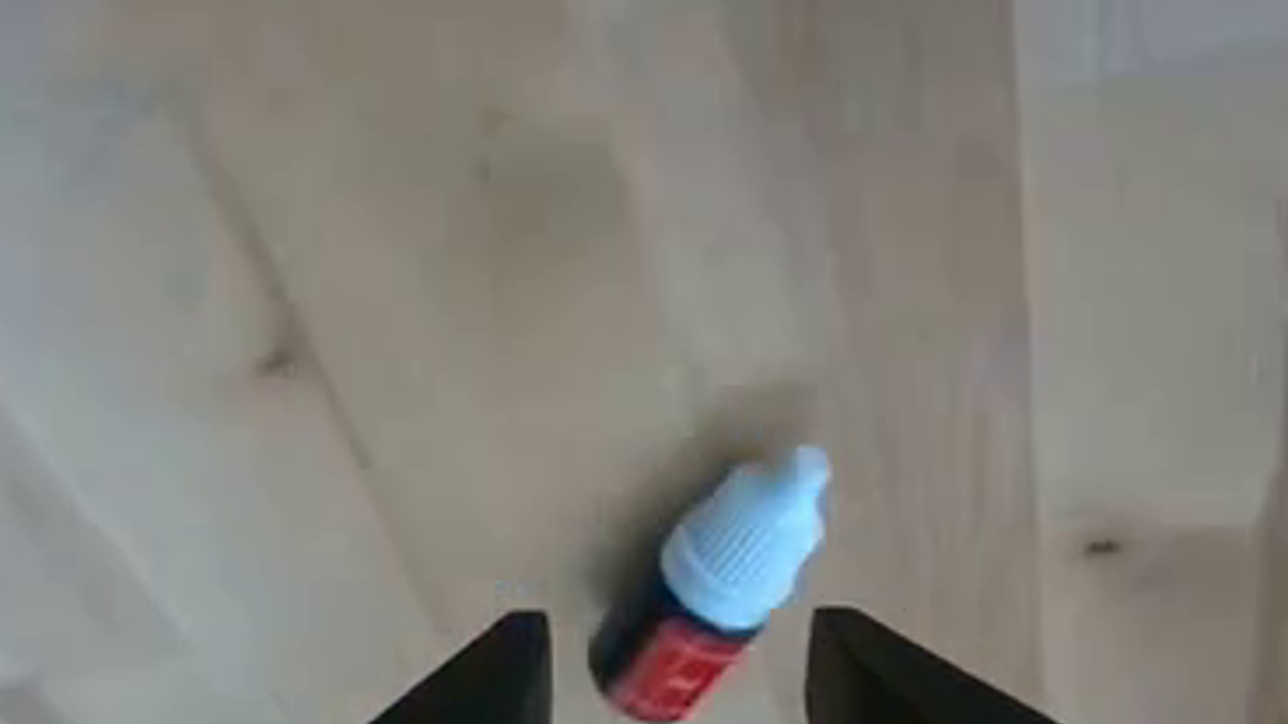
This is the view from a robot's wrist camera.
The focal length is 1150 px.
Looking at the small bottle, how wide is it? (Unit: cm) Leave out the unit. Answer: 1.7
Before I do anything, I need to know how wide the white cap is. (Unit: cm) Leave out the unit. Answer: 1.5
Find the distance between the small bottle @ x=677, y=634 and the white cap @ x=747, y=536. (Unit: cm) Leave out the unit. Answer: 1.8
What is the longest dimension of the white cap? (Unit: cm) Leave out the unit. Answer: 2.6
